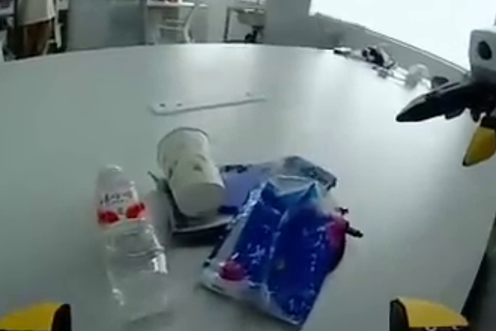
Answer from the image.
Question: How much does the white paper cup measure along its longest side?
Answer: 3.9 in.

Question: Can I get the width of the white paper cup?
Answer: 2.1 in.

